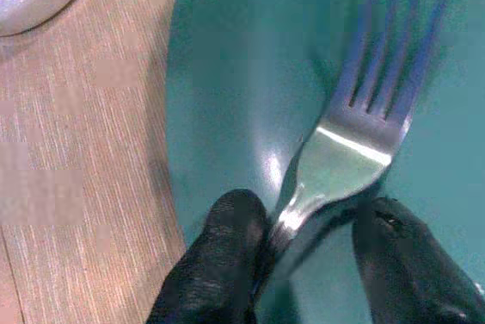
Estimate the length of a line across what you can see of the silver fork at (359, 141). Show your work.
Actual size ≈ 2.5 cm
Opposite edges: (318, 123), (393, 157)
Size in pixels = √((393 − 318)² + (157 − 123)²) = 82 px
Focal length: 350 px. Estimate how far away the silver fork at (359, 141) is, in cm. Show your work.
Depth = focal length × actual size ÷ size in pixels = 350 × 2.5 ÷ 82 = 10.7 cm
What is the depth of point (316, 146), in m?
0.106
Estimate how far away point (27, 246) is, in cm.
13.8
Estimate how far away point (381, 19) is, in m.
0.111
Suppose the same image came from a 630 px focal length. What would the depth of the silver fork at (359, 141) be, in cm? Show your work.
Depth = focal length × actual size ÷ size in pixels = 630 × 2.5 ÷ 82 = 19.2 cm
